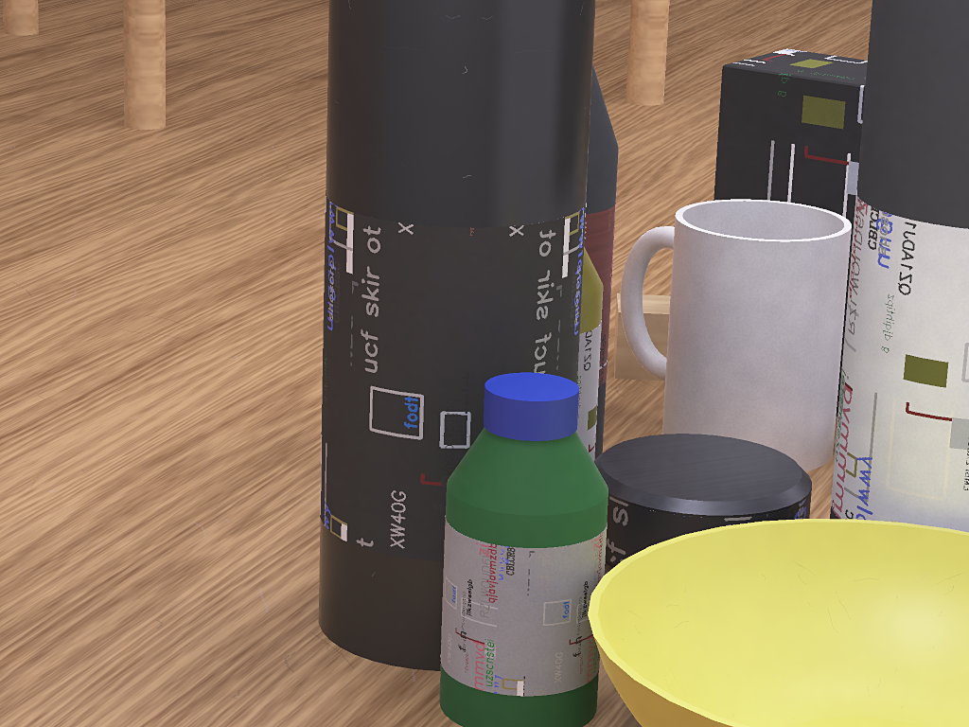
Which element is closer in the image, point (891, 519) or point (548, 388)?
point (548, 388)

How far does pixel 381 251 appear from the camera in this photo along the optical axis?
2.610 feet

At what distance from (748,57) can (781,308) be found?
3.390ft

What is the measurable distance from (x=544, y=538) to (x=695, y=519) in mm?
145

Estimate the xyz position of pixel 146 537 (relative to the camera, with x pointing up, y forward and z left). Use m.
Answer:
(-0.067, 0.941, 0.130)

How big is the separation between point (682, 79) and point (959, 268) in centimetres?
110.9

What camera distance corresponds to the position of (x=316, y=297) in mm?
1273

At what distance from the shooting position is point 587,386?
942 millimetres

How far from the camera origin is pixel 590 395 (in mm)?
946

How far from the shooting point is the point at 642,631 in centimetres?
78.7

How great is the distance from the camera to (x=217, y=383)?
1.127m

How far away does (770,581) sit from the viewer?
0.828m

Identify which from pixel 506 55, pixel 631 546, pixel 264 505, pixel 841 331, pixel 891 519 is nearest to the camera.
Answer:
pixel 506 55

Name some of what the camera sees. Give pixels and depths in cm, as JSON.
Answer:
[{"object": "mug", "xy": [748, 322], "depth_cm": 101.4}]

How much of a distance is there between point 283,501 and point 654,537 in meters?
0.164

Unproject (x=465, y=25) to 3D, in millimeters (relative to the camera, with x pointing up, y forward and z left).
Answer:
(106, 767, 6)

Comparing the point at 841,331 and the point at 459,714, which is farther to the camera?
the point at 841,331

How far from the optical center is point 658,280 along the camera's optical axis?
4.363ft
